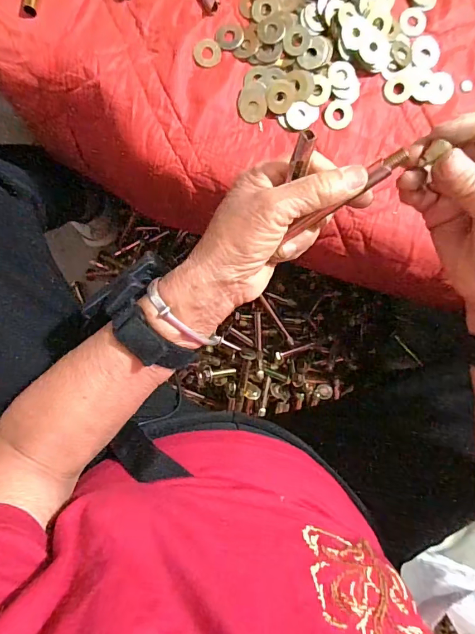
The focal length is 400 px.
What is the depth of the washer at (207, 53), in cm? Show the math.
Opposite edges: (207, 38), (207, 68)
Actual span ~ 2.7 cm
Apparent span = 68 - 38 = 30 px
Distance = focal length * actual span / apparent span = 400 * 2.7 / 30 = 36.0 cm
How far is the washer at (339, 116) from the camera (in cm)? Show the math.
Opposite edges: (338, 99), (338, 130)
Actual span ~ 2.8 cm
Apparent span = 130 - 99 = 31 px
Distance = focal length * actual span / apparent span = 400 * 2.8 / 31 = 36.1 cm
